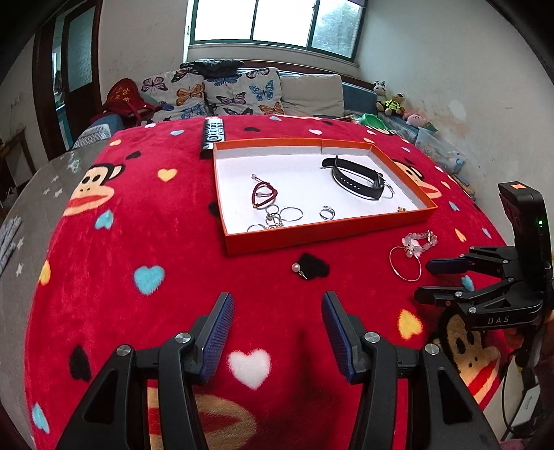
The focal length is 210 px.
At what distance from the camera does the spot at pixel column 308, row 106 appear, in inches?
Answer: 59.7 inches
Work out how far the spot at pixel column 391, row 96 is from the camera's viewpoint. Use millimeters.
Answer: 1605 millimeters
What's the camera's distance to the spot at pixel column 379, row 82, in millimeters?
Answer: 1654 millimeters
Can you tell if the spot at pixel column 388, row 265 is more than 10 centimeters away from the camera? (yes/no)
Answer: yes
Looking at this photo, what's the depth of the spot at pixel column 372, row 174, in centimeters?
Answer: 30.1 centimeters
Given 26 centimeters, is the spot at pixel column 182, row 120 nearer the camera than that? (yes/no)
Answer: no
